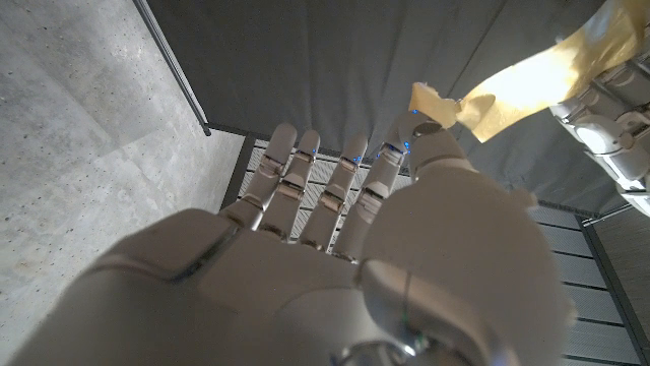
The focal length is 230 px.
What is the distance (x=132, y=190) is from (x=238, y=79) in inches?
18.84

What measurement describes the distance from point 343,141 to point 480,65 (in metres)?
0.392

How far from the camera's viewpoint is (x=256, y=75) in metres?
0.624

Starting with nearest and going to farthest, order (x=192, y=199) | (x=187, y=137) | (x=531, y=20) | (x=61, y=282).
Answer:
1. (x=531, y=20)
2. (x=61, y=282)
3. (x=187, y=137)
4. (x=192, y=199)

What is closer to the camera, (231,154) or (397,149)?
(397,149)

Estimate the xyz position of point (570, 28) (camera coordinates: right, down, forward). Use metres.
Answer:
(0.443, -0.275, 0.415)

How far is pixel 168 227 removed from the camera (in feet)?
0.199

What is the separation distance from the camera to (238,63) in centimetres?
60.7

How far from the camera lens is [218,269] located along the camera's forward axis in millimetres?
57

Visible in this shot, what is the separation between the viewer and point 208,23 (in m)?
0.543

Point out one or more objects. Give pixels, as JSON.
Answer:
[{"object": "envelope", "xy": [537, 74]}]

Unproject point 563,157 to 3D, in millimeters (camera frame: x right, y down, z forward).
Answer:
(687, -92, 662)

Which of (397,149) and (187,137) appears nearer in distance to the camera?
(397,149)

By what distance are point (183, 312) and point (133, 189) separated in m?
0.907

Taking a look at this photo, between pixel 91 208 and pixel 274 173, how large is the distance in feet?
2.475

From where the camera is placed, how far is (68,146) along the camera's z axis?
51.8cm

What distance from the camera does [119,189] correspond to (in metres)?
0.674

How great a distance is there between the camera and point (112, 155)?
24.82 inches
